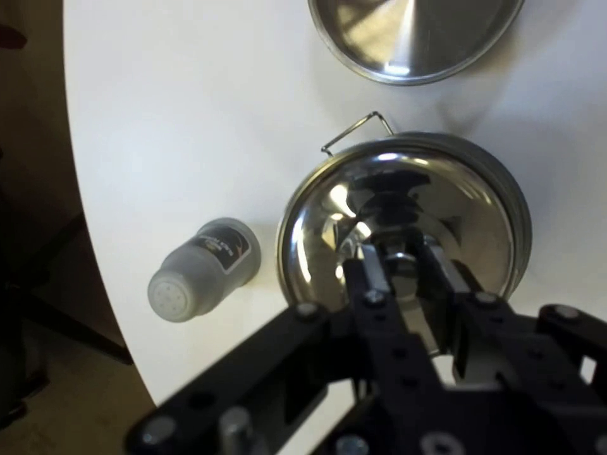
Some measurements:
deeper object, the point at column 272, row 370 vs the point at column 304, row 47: The point at column 304, row 47.
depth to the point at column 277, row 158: 0.278 m.
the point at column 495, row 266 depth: 0.172 m.
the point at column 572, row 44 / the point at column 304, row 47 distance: 0.134 m.
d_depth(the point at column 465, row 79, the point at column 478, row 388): 0.139 m.
